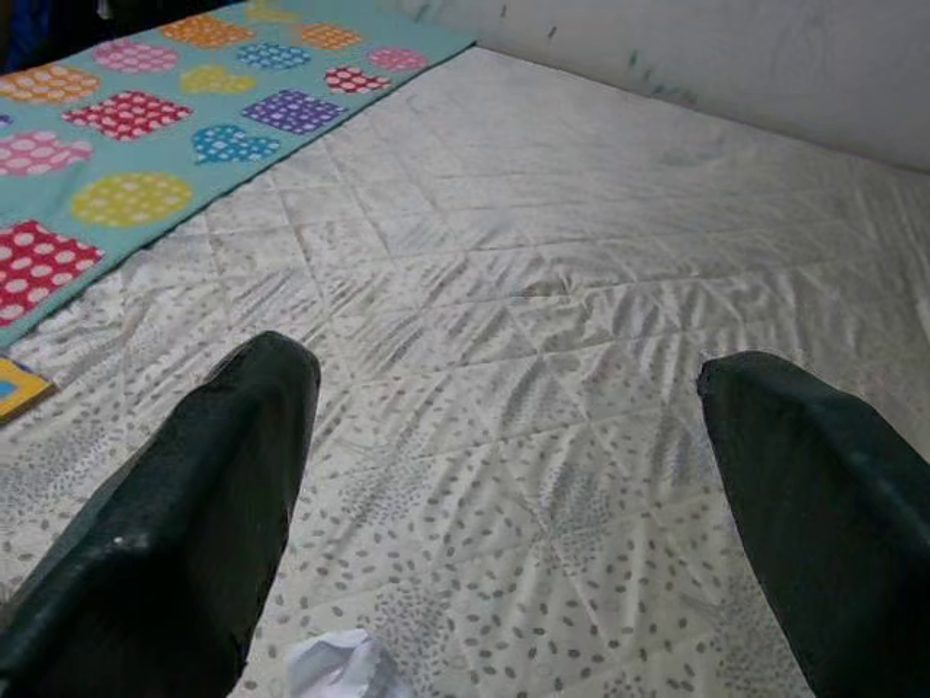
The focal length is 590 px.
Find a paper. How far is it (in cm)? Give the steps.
Location: (337, 668)
Edge pixels: (286, 663), (394, 663)
Span in pixels = 394 − 286 = 108 px
Actual span ≈ 6.7 cm
Depth = focal length × actual span / span in pixels = 590 × 6.7 / 108 = 36.6 cm
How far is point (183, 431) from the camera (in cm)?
6.5
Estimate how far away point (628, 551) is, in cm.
47.8
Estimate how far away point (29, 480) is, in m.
0.456
